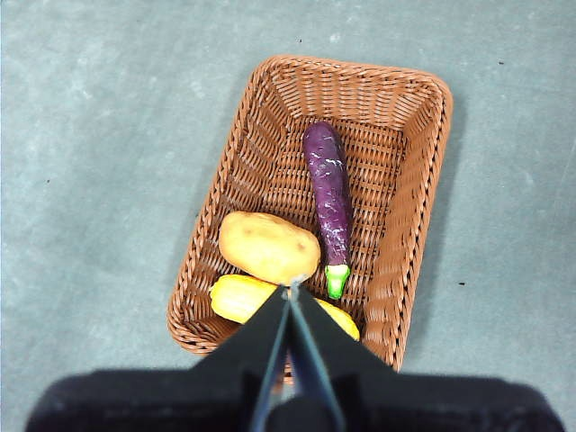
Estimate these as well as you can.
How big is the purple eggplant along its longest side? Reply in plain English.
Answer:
The overall length of the purple eggplant works out to 15.4 cm.
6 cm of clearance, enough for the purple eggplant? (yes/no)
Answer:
Yes.
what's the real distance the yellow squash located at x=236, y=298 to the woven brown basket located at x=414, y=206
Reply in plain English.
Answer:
The woven brown basket lies at a distance from the yellow squash of about 17.2 cm.
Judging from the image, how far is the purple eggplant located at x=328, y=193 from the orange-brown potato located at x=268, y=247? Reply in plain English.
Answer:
A straight line from the purple eggplant to the orange-brown potato would be 7.7 cm long.
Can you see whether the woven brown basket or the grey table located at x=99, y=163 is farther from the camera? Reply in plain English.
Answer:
Looking at the woven brown basket and the grey table, the one further back is the grey table.
